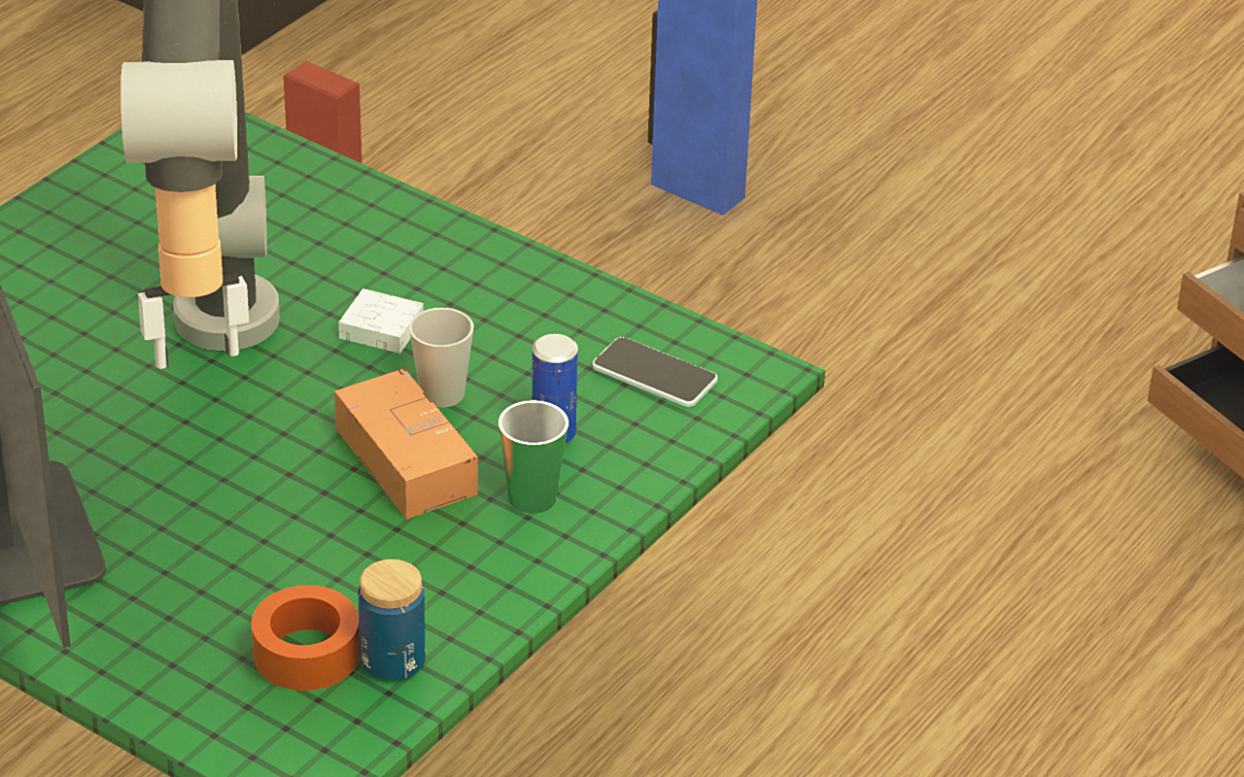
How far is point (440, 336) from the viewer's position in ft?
12.216

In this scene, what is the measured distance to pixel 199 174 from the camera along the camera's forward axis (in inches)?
119.87

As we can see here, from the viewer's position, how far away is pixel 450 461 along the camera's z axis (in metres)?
3.547

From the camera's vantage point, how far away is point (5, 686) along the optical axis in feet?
14.939

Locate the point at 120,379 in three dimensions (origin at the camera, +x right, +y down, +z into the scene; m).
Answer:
(-0.607, -0.011, 3.744)

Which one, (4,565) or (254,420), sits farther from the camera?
(254,420)

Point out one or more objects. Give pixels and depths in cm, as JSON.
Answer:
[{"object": "box", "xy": [405, 443], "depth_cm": 357.1}]

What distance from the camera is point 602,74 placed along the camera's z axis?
589.3cm

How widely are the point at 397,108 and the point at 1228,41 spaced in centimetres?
163.8

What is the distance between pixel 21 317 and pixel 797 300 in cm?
184.0

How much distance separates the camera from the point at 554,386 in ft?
11.824

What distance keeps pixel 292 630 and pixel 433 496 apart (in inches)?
10.13

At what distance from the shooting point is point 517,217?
5.519 m

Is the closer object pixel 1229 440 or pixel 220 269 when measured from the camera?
pixel 220 269

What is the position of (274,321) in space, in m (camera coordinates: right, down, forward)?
(-0.429, -0.082, 3.814)

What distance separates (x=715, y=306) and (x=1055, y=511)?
0.746 meters

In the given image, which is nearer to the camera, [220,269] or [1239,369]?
[220,269]

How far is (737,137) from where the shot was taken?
5.458 metres
